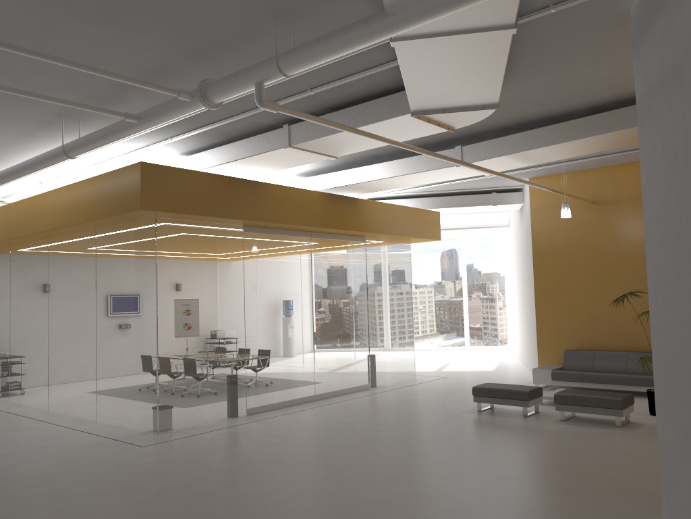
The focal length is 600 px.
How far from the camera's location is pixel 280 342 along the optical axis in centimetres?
1099

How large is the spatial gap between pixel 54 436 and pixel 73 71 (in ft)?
18.3

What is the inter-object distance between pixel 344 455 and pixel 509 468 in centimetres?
201

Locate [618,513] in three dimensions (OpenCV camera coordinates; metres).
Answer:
(2.39, 2.22, 5.25)

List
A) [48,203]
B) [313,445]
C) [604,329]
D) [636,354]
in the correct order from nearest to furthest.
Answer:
[313,445] → [48,203] → [636,354] → [604,329]

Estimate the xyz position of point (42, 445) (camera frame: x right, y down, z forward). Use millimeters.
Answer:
(-4323, 2646, 8548)

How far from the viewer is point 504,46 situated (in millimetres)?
5237

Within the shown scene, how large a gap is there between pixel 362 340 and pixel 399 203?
4.00m

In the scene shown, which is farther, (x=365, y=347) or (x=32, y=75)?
(x=365, y=347)

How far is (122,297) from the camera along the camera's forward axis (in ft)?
31.9

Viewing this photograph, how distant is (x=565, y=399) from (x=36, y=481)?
7181mm

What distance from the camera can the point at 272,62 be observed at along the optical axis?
5.34 meters

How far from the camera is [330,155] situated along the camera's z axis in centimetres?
904

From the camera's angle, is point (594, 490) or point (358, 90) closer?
point (594, 490)

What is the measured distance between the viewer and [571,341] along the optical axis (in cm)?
1265

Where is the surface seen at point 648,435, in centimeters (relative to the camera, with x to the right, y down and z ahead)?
(406, 235, 801)

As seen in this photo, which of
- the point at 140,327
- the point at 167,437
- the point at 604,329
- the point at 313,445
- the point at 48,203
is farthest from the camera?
the point at 604,329

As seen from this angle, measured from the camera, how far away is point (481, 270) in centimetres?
2134

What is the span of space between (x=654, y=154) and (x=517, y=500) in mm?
3355

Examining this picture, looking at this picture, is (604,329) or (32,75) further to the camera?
(604,329)

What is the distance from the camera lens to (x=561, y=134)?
849 cm

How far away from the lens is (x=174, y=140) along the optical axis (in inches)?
365

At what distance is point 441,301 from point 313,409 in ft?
38.1
